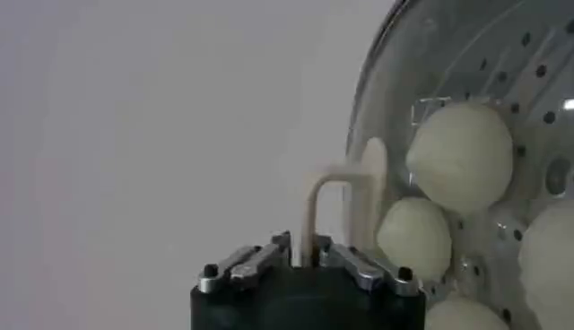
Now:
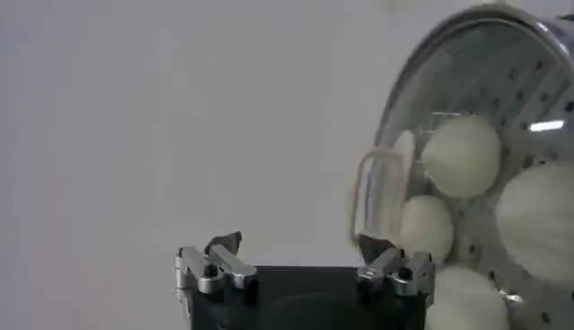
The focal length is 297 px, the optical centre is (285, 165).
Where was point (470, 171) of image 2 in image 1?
[473, 181]
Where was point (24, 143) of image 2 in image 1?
out of view
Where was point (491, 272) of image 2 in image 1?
[504, 310]
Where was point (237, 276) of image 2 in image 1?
moved
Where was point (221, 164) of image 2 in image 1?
[178, 164]
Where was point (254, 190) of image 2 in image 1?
[221, 189]
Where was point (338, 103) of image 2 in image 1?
[306, 77]
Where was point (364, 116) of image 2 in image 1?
[338, 89]
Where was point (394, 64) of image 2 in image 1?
[367, 21]
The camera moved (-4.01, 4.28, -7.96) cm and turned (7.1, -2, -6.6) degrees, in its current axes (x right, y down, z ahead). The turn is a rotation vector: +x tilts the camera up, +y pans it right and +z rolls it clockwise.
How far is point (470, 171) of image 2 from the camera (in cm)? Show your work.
Same point in image 1: (473, 181)
Lens distortion: small
Corrected for the turn = (473, 181) rotated by (-7.1, 2, 6.6) degrees = (486, 242)
Disparity in y = 242 - 171 = 71 px
Pixels from centre = 242 - 165 = 77 px
Depth = (focal length * move down - pixels from centre * move ahead) / disparity = (297 * 4.28 - 77 * (-7.96)) / 71 = (1271.16 - (-612.92)) / 71 = 1884.08 / 71 = 26.5 cm
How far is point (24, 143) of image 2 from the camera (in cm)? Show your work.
Same point in image 1: out of view, so can't triangulate
Estimated depth ~ 58.5 cm
